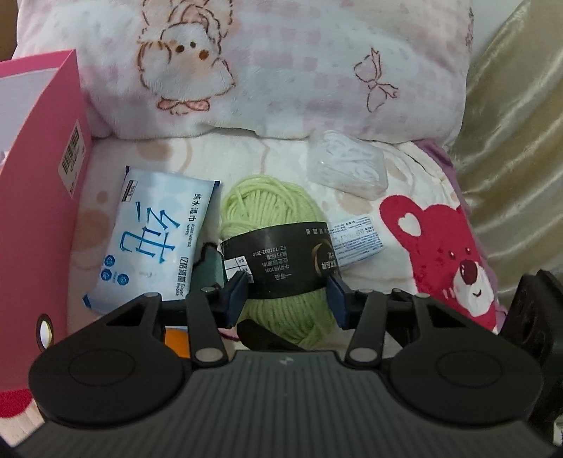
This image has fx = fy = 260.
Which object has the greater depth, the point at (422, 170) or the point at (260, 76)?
point at (422, 170)
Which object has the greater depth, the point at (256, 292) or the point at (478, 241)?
point at (478, 241)
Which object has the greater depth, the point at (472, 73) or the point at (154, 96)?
point at (472, 73)
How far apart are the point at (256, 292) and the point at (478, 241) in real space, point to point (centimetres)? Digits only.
38.2
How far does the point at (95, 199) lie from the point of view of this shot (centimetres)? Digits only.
18.0
